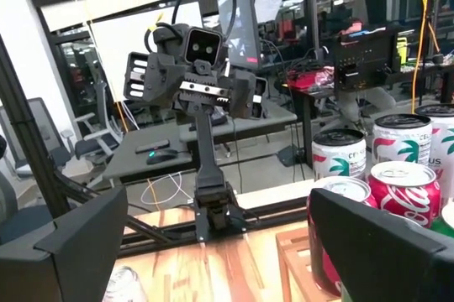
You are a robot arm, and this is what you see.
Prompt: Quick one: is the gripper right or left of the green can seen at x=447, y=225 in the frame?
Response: Left

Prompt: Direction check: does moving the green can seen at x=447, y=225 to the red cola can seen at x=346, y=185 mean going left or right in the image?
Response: Left

